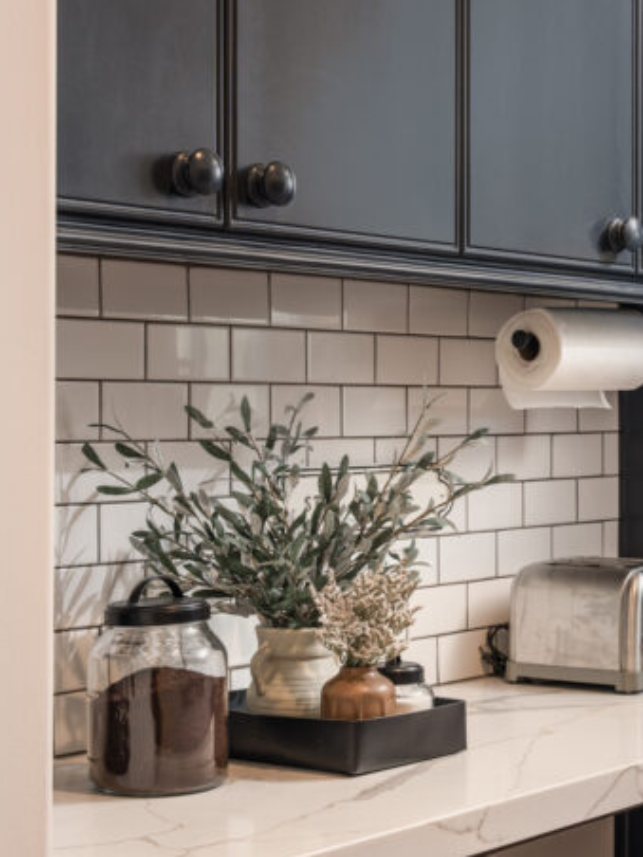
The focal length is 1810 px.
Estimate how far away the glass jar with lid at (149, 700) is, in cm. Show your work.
Endpoints: (158, 575), (157, 797)
Real size ≈ 25.4 cm
Size in pixels = √((158 − 157)² + (797 − 575)²) = 222 px
Distance from the camera = focal length × real size ÷ size in pixels = 1810 × 25.4 ÷ 222 = 207.1 cm
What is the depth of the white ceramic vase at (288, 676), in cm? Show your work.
Endpoints: (250, 670), (338, 670)
Real size ≈ 11.3 cm
Size in pixels = 338 − 250 = 88 px
Distance from the camera = focal length × real size ÷ size in pixels = 1810 × 11.3 ÷ 88 = 232.4 cm
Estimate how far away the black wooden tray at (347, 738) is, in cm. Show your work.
Endpoints: (227, 734), (466, 738)
Real size ≈ 29.8 cm
Size in pixels = √((466 − 227)² + (738 − 734)²) = 239 px
Distance from the camera = focal length × real size ÷ size in pixels = 1810 × 29.8 ÷ 239 = 225.7 cm
